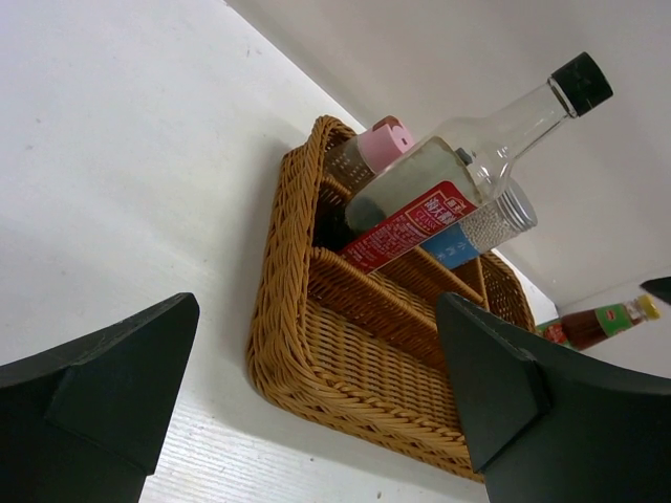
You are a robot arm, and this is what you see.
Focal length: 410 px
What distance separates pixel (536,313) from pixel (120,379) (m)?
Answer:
0.820 m
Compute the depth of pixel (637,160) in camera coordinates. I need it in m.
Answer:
0.654 m
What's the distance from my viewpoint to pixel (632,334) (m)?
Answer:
0.808 m
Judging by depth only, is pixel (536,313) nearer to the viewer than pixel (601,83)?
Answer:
No
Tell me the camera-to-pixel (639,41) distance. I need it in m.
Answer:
0.530 m
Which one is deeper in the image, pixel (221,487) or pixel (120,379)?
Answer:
Pixel (221,487)
